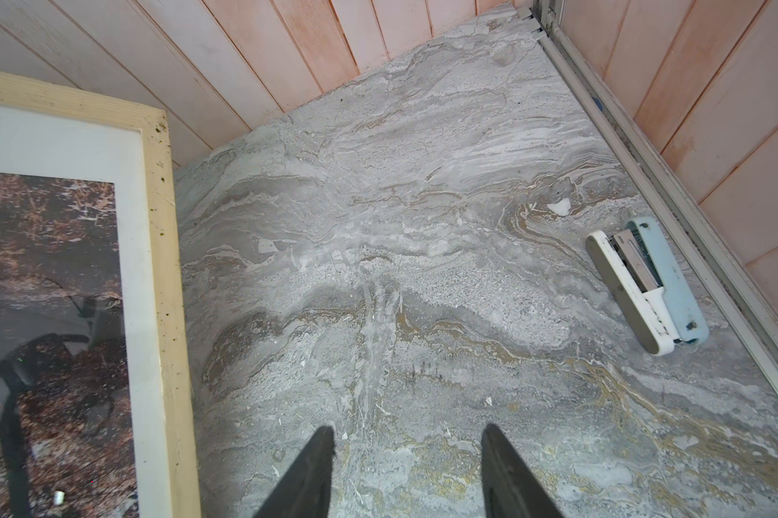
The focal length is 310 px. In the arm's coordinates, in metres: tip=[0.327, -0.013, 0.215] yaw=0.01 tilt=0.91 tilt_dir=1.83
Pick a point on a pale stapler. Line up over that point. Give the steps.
Pale stapler: at (632, 257)
Spot straight below the gripper: (471, 419)
Gap right in the image ≈ 0.147 m
Gap up in the image ≈ 0.118 m
Image right, in the arm's axes = (cos(yaw), sin(yaw)) = (cos(0.01), sin(0.01)) = (1.000, 0.010)
Image up, in the arm's axes = (-sin(yaw), cos(yaw)) = (-0.010, 1.000)
Move = gap right * image right + gap up * image up = 0.147 * (1.000, 0.010) + 0.118 * (-0.010, 1.000) = (0.146, 0.119) m
Goal = tip + move = (0.327, -0.013) + (0.146, 0.119) = (0.473, 0.106) m
Length of the move = sqrt(0.146^2 + 0.119^2) = 0.188 m
Already lined up (within 0.02 m)? 0.188 >= 0.02, so no
